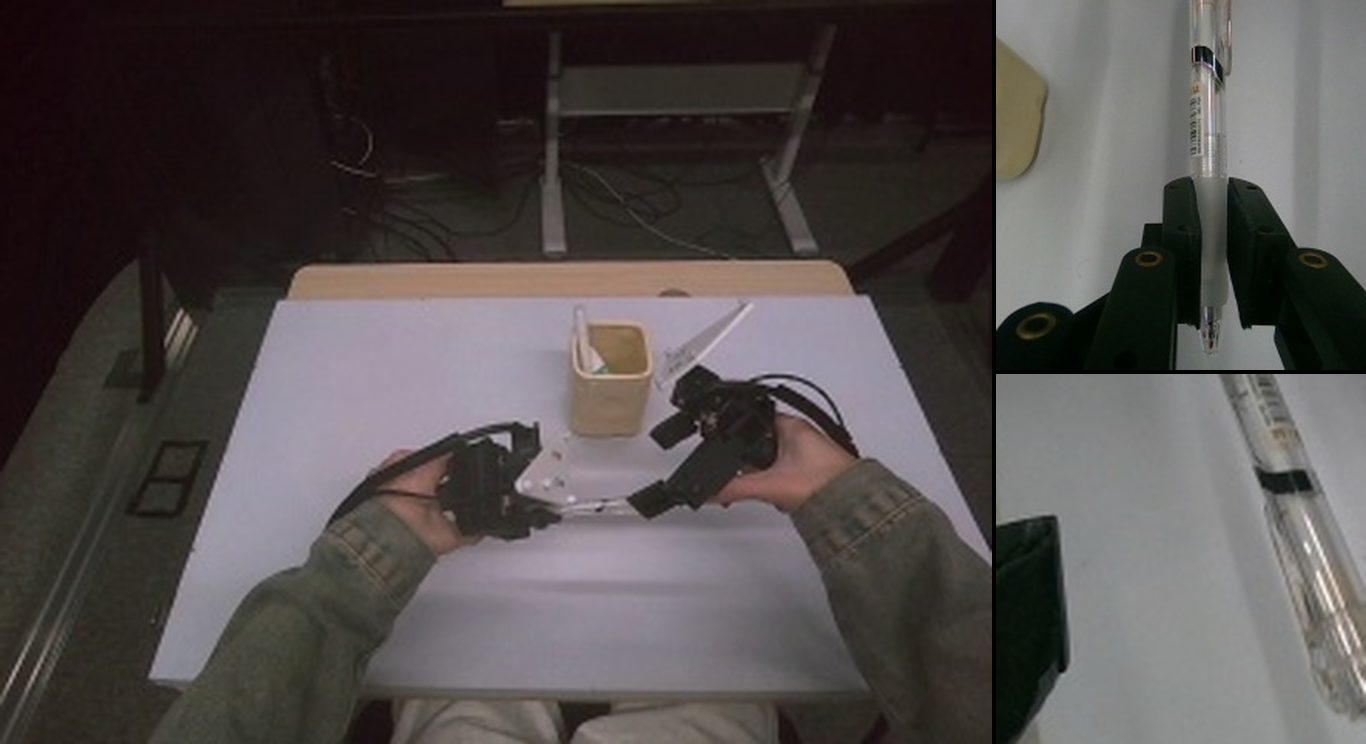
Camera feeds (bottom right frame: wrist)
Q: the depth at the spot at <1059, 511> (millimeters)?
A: 276 mm
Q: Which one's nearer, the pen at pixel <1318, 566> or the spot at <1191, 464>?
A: The pen at pixel <1318, 566>
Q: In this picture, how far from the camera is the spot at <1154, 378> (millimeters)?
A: 269 mm
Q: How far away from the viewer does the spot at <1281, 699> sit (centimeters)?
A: 21.9 cm
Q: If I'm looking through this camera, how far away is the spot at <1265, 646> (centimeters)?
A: 22.5 cm
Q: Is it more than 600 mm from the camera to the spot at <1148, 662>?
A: No
